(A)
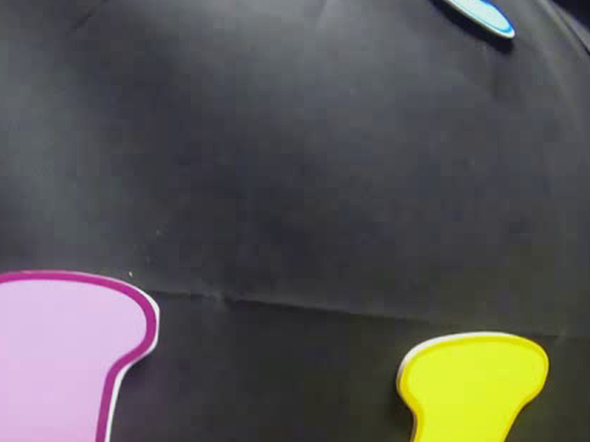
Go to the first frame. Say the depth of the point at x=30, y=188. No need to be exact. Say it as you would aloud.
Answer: Twenty-three centimetres
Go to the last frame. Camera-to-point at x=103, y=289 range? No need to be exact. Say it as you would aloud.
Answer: Twenty-three centimetres
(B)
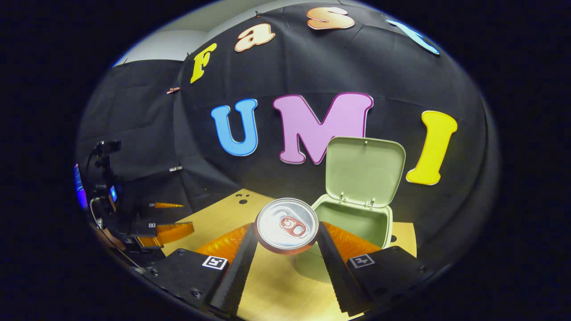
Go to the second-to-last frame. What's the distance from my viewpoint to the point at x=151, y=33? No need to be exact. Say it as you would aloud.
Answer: Twenty-eight centimetres
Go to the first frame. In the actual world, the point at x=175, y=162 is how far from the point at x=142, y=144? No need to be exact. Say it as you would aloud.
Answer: Two centimetres
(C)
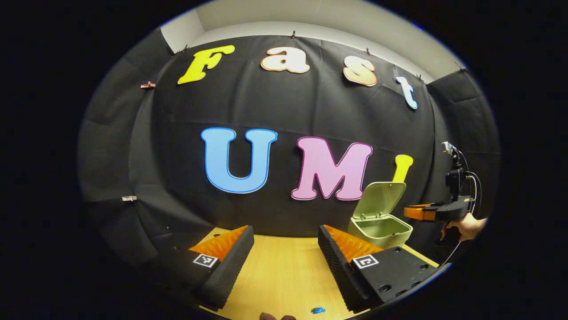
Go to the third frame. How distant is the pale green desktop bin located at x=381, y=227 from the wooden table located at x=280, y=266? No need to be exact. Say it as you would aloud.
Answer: Forty-eight centimetres
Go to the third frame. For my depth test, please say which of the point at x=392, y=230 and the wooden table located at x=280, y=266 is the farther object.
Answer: The wooden table located at x=280, y=266
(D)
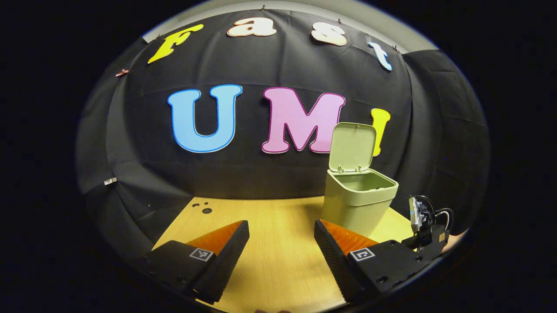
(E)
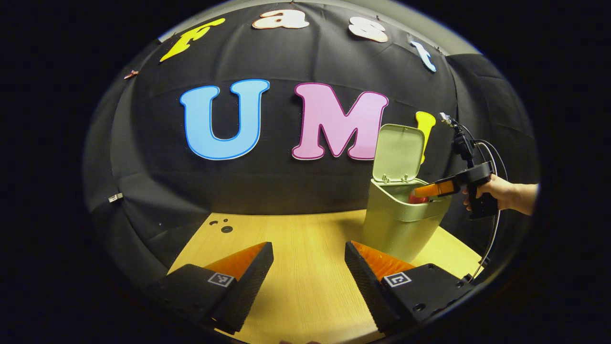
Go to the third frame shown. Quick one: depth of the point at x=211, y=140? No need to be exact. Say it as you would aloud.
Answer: Fifty-two centimetres
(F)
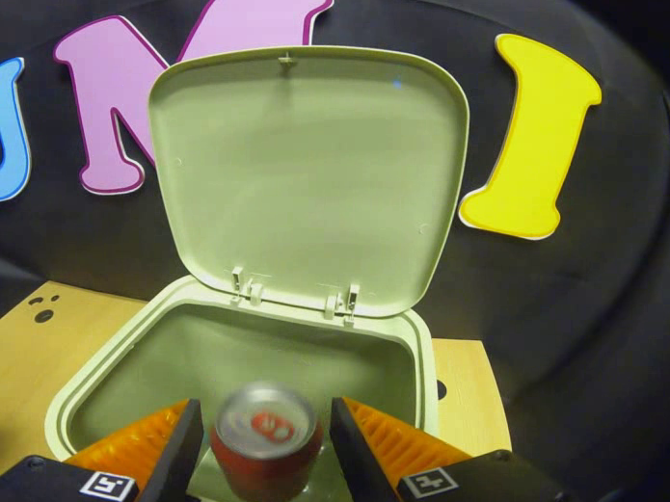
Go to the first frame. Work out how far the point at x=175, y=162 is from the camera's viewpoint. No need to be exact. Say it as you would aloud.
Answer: Twenty-six centimetres
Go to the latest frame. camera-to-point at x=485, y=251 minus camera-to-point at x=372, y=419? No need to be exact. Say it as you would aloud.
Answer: Twenty-six centimetres
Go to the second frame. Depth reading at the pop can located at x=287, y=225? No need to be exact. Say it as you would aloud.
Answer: Twelve centimetres
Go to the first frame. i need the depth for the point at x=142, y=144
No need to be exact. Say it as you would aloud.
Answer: Twenty-six centimetres
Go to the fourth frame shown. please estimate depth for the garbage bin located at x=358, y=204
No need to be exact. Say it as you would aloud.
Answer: Thirty centimetres
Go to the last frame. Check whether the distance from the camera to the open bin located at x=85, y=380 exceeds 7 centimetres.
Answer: Yes
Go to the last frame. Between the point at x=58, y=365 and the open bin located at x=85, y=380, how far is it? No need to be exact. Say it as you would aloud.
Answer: Forty-three centimetres
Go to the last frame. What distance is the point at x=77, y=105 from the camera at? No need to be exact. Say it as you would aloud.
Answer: Twenty-four centimetres
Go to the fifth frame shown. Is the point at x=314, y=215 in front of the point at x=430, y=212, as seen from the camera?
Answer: No
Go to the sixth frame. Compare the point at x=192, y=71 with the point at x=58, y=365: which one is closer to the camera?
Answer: The point at x=192, y=71
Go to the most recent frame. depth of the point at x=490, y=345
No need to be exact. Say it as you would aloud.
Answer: Fifty-three centimetres
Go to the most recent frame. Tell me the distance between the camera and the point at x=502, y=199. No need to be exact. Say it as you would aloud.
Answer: Thirty-three centimetres
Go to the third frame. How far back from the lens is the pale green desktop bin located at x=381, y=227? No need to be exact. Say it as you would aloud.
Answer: Forty-five centimetres
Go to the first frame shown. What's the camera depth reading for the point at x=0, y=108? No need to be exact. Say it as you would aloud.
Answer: Twenty-four centimetres
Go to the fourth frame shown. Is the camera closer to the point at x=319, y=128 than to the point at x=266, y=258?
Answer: No
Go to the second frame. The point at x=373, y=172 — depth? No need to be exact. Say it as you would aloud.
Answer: Twenty-nine centimetres
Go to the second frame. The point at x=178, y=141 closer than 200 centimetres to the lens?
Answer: Yes
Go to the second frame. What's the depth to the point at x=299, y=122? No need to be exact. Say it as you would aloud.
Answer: Forty-eight centimetres
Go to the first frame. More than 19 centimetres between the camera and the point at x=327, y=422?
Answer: Yes
